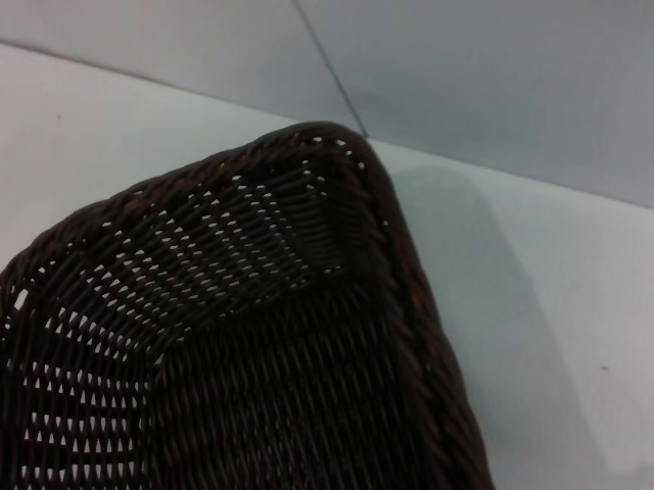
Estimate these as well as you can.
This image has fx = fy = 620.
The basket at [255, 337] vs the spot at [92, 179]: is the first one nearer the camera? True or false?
True.
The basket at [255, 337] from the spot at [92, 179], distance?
0.188 meters.
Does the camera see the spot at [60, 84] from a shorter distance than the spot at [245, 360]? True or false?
False.
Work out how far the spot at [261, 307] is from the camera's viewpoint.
0.345 meters.
